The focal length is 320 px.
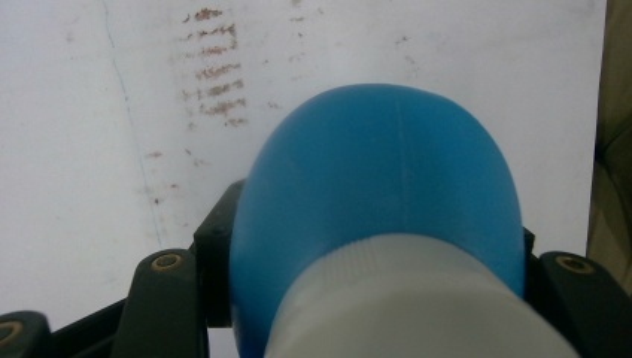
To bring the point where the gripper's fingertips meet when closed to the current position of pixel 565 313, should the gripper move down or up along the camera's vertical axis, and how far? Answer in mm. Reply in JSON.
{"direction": "down", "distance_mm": 20}

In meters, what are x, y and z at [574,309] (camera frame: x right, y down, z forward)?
(0.053, 0.026, 0.066)

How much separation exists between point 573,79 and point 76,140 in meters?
0.325

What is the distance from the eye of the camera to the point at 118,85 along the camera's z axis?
205mm

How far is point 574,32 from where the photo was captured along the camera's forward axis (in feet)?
0.653

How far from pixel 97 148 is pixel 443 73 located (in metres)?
0.231

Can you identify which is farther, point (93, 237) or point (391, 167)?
point (93, 237)

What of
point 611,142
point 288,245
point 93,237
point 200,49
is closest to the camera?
point 288,245

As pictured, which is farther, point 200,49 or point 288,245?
point 200,49

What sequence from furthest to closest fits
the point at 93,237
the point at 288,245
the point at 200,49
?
the point at 93,237
the point at 200,49
the point at 288,245

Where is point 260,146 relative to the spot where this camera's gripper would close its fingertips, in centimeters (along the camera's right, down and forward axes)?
(-4.6, -2.9, 9.9)

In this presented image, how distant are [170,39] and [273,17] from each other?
2.58 inches

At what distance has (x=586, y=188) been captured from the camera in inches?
8.57

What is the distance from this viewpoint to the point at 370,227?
75 mm

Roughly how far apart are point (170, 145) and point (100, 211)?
7.0 cm

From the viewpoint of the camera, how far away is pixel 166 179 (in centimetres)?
21.7

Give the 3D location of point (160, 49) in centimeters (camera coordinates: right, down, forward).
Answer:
(-9.7, -8.1, 20.1)

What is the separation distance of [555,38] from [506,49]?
0.031 meters

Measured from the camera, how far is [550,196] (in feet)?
0.719

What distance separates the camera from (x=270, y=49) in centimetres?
20.1

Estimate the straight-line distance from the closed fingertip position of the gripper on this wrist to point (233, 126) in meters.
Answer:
0.123

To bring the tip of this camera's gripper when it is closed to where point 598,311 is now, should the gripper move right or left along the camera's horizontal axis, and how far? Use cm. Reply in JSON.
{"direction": "right", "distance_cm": 4.7}

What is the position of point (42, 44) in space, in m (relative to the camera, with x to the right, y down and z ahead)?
(-0.171, -0.085, 0.201)

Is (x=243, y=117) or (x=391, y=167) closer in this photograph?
(x=391, y=167)

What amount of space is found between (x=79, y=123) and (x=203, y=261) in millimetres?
182

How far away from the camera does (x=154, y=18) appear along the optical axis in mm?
198

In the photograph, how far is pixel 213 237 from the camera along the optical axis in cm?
9.1
